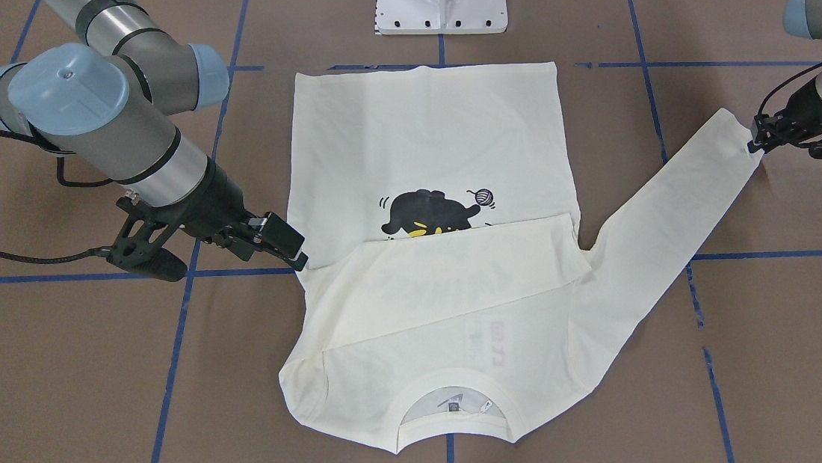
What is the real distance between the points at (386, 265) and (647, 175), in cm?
48.2
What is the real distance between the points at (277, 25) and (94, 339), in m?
0.626
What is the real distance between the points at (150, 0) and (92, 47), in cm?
52.3
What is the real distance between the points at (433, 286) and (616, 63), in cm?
57.0
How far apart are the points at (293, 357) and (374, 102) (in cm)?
46.2
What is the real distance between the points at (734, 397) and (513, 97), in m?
0.613
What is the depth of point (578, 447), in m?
0.729
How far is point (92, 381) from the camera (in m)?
0.741
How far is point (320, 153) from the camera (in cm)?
90.3
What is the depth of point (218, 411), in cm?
72.7
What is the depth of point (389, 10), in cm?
102.7
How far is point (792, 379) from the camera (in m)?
0.782
